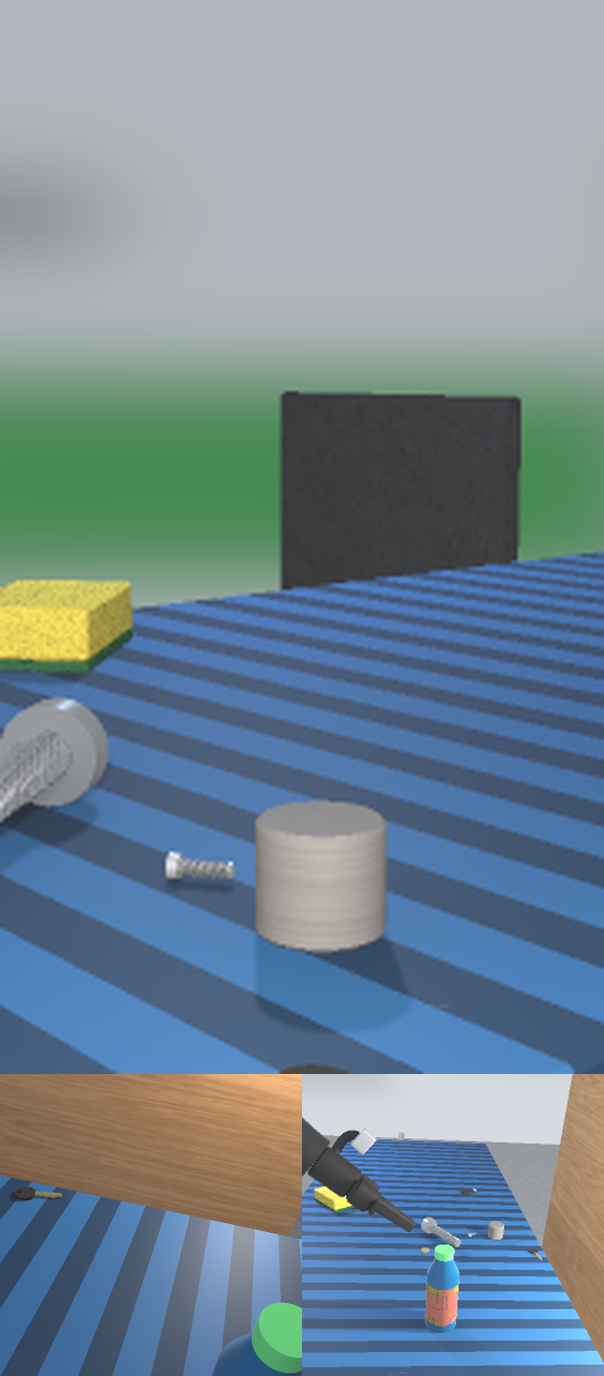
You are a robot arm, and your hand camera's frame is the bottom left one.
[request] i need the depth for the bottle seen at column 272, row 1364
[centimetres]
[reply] The bottle seen at column 272, row 1364 is at a depth of 17 centimeters.
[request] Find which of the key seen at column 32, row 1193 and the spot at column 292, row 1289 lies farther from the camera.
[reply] Given the key seen at column 32, row 1193 and the spot at column 292, row 1289, the farther one from the lens is the key seen at column 32, row 1193.
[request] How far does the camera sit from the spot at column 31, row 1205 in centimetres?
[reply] From the lens, the spot at column 31, row 1205 is about 45 centimeters away.
